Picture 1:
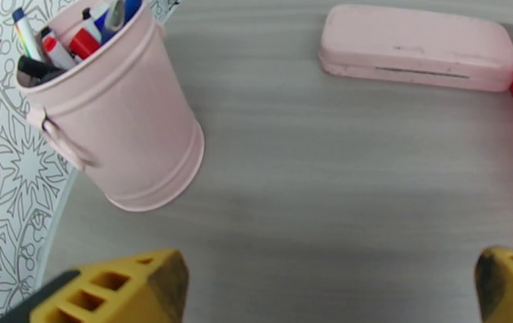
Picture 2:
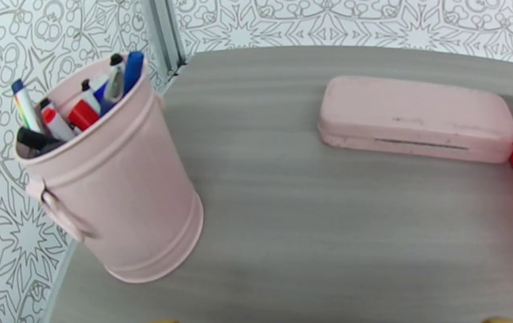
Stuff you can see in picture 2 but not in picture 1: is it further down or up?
up
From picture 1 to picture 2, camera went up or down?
up
